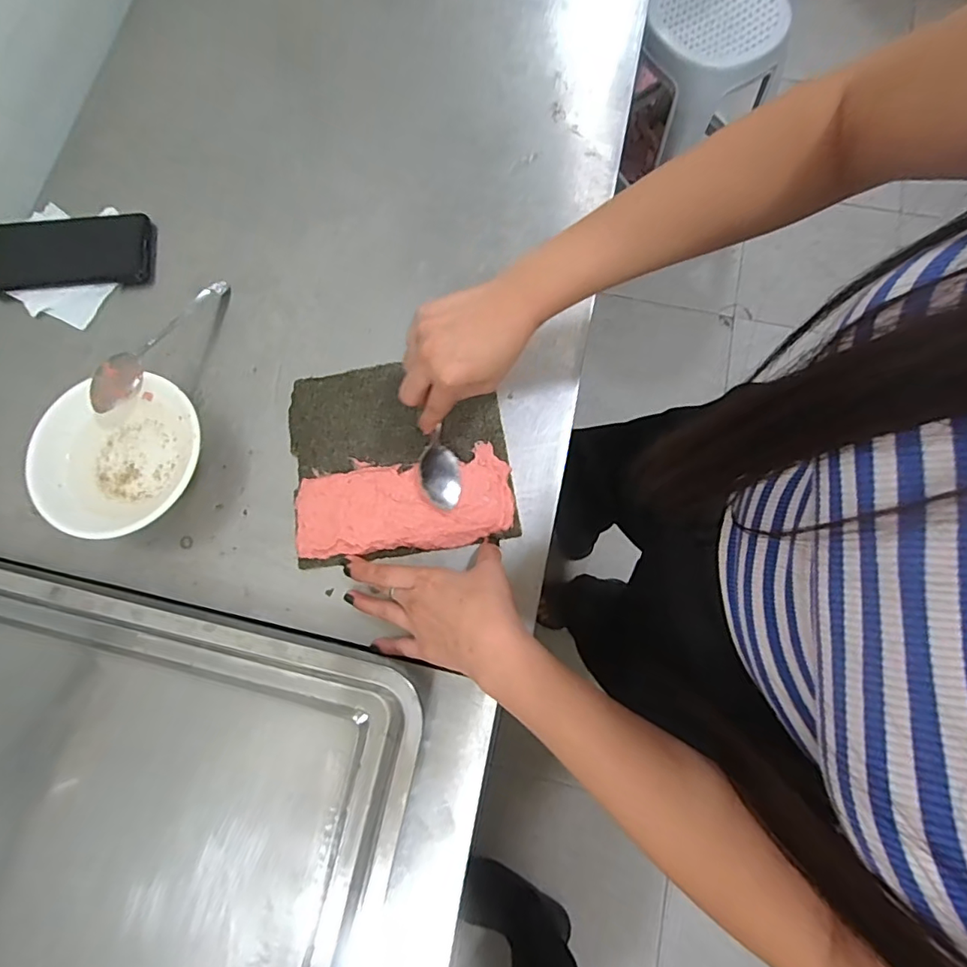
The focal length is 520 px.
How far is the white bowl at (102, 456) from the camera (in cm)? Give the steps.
Opposite edges: (25, 456), (199, 456)
Physical size across the line of sight: about 15.3 cm
Size in the image = 199 - 25 = 174 px
Depth = focal length * physical size / size in the image = 520 * 15.3 / 174 = 45.7 cm
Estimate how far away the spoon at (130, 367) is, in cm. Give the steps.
Opposite edges: (89, 399), (231, 293)
Physical size across the line of sight: about 16.5 cm
Size in the image = sqrt((231 - 89)^2 + (399 - 293)^2) = 177 px
Depth = focal length * physical size / size in the image = 520 * 16.5 / 177 = 48.5 cm
